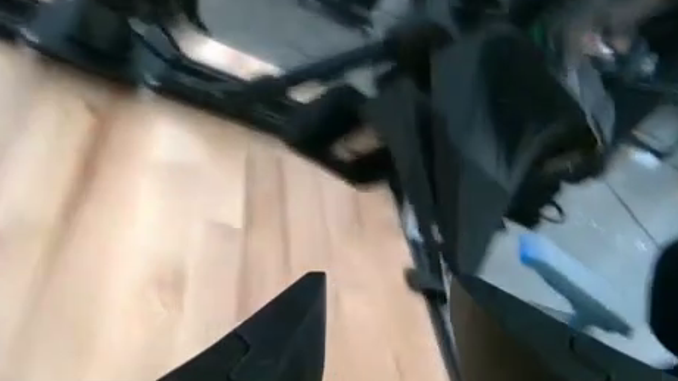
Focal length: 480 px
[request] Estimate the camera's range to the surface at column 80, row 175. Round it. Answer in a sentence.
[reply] The surface at column 80, row 175 lies at roughly 39 centimeters from the camera.
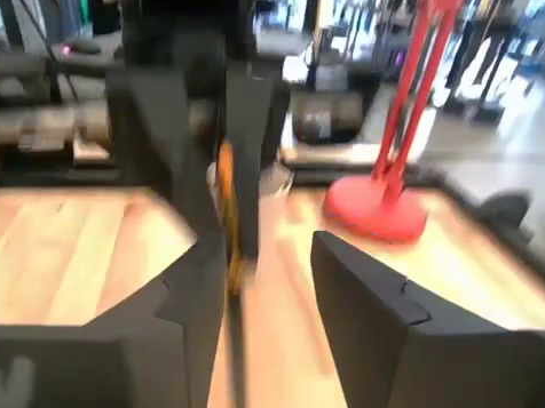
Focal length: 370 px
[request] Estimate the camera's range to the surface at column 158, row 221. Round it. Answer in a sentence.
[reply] The surface at column 158, row 221 lies at roughly 50 centimeters from the camera.
